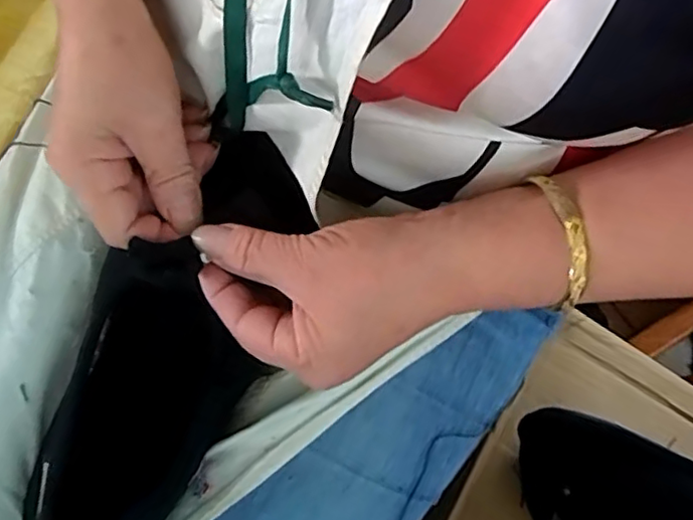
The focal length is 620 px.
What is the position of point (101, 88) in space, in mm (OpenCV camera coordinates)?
(-110, -77, 265)

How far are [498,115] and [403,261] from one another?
2.65 inches

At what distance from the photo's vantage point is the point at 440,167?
289mm

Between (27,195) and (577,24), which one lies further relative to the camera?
(27,195)

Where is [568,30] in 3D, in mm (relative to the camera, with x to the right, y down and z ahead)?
(61, -64, 179)

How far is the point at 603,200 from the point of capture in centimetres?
26.2

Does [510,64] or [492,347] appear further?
[492,347]

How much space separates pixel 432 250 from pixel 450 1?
100mm

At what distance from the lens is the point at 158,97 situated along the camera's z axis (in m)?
0.275

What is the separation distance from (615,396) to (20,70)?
62.1 centimetres

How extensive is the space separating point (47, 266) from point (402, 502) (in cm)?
23.0

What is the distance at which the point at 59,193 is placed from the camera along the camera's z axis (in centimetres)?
33.3

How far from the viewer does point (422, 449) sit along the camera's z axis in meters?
0.346

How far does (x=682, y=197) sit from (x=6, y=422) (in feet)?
1.083

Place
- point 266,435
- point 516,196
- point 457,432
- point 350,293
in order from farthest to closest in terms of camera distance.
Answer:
point 457,432 → point 266,435 → point 516,196 → point 350,293

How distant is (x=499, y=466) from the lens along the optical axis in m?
0.498

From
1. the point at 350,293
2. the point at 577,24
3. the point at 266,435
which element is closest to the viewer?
the point at 577,24

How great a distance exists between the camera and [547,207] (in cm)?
26.7

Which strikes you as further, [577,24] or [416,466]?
[416,466]

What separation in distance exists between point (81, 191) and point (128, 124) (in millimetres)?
37

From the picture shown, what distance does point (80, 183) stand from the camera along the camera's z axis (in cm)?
26.9

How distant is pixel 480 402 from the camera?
374 mm

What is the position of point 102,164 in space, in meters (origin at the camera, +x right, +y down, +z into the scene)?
(-0.112, -0.044, 0.272)
